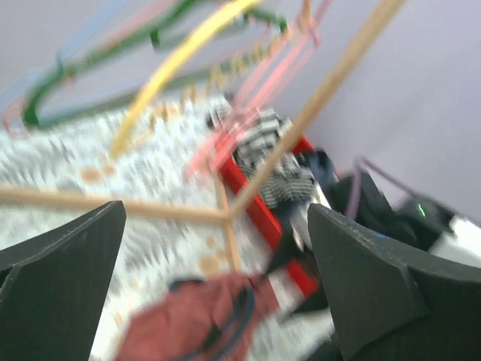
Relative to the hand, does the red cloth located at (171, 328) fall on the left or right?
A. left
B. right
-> A.
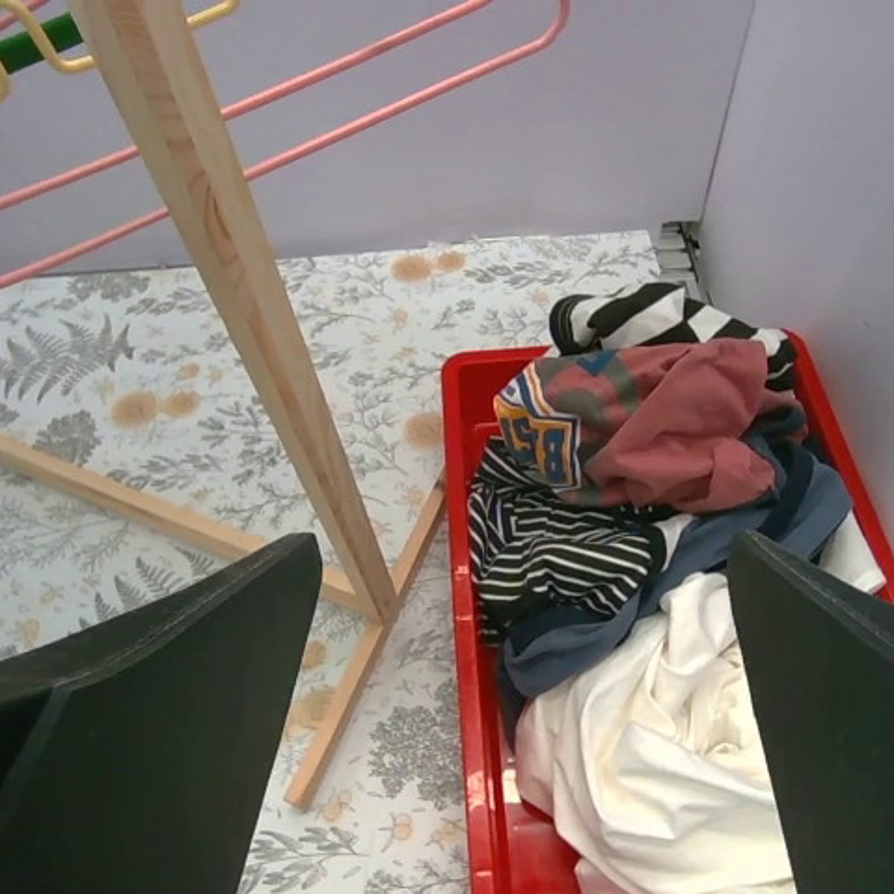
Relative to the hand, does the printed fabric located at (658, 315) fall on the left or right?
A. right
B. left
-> A.
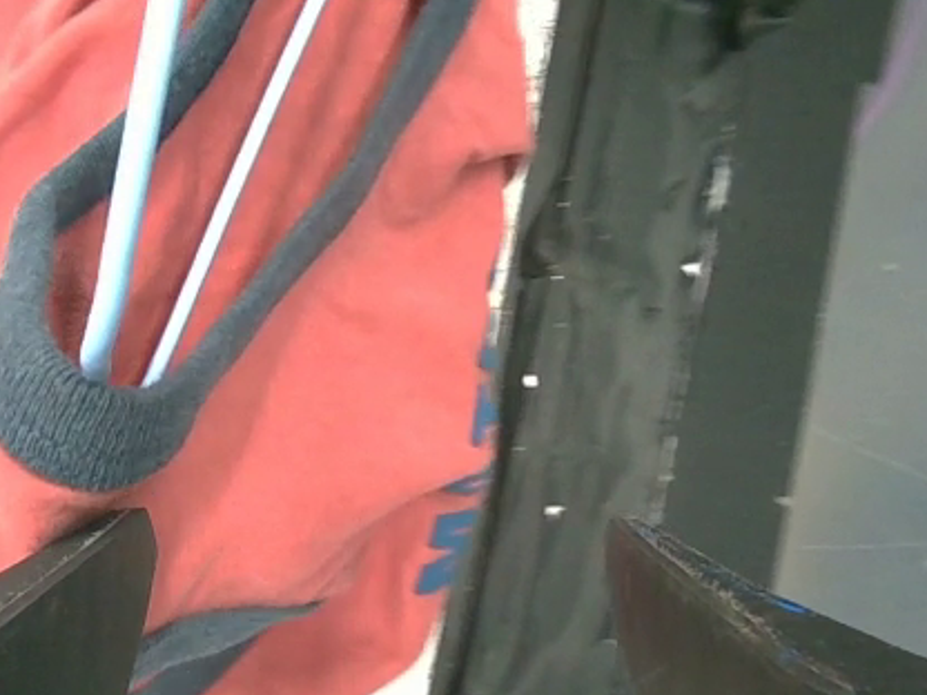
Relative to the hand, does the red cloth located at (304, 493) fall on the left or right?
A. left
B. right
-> A.
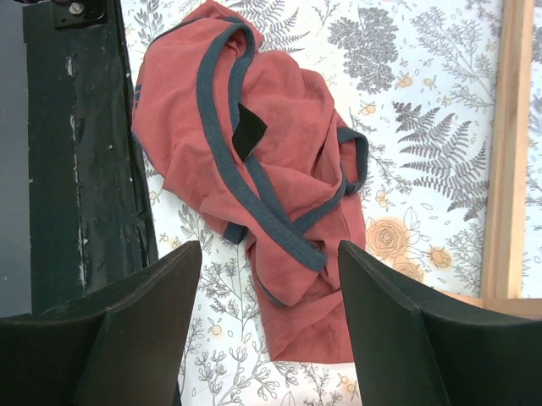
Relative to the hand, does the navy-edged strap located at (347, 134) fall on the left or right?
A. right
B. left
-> A.
